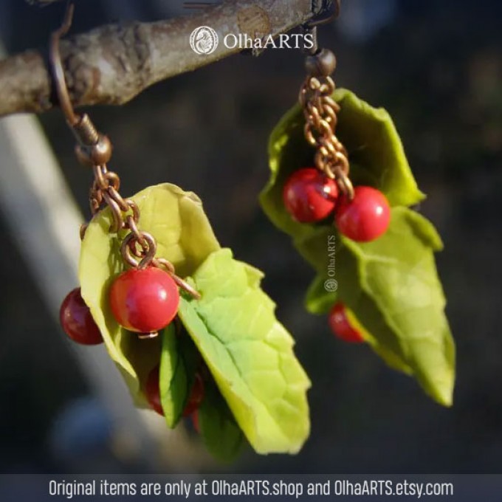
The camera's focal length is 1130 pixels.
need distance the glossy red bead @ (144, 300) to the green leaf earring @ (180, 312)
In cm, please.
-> 0.8 centimeters.
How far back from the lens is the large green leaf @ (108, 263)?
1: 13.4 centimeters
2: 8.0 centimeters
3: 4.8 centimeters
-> 1
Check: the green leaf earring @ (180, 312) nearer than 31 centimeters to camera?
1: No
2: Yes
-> 2
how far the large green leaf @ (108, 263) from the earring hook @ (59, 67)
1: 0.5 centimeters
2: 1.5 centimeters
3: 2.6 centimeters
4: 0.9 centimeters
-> 3
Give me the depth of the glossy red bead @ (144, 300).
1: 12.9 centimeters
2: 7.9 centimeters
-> 1
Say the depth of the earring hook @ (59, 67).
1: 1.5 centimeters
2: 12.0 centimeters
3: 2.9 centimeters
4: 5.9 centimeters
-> 2
